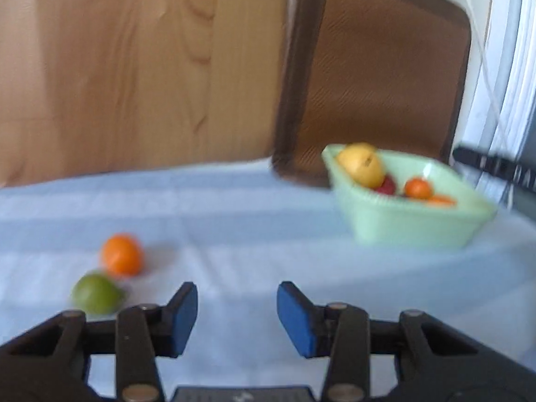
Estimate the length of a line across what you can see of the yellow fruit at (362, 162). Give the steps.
Actual size ≈ 5.9 cm
Edges: (347, 146), (382, 183)
Size in pixels = √((382 - 347)² + (183 - 146)²) = 51 px
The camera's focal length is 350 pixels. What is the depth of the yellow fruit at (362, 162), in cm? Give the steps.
Depth = focal length × actual size / size in pixels = 350 × 5.9 / 51 = 40.5 cm
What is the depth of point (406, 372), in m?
0.071
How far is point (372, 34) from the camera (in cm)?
41.4
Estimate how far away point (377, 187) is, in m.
0.382
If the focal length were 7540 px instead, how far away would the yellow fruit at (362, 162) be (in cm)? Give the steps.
Depth = focal length × actual size / size in pixels = 7540 × 5.9 / 51 = 872.3 cm
